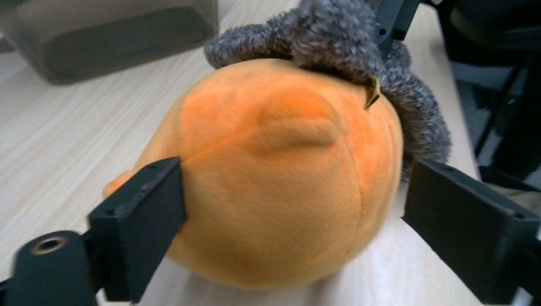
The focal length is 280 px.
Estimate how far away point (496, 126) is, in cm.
113.6
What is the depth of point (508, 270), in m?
0.063
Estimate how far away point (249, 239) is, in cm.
8.8
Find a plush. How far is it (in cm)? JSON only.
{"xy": [295, 143], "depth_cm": 8.0}
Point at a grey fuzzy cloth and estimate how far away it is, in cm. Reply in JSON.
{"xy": [320, 35], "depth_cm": 10.1}
